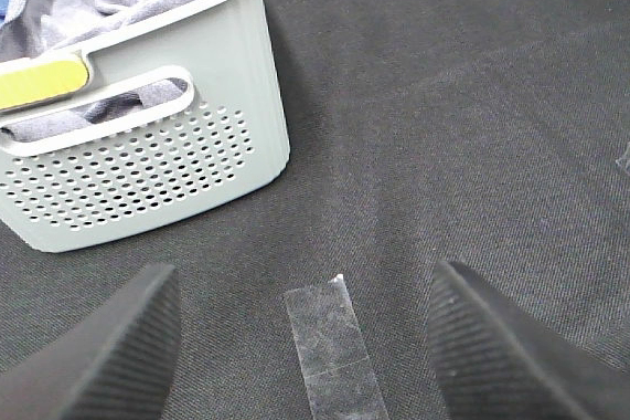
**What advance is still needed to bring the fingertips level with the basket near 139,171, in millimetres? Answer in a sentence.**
Moving straight along its axis, the tool tip reaches the level of the basket near 139,171 after 255 millimetres.

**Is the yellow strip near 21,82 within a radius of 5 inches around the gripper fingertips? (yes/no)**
No

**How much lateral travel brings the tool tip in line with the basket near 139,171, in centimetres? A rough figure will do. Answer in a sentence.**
The sideways correction needed to align the end effector with the basket near 139,171 is 11 centimetres left.

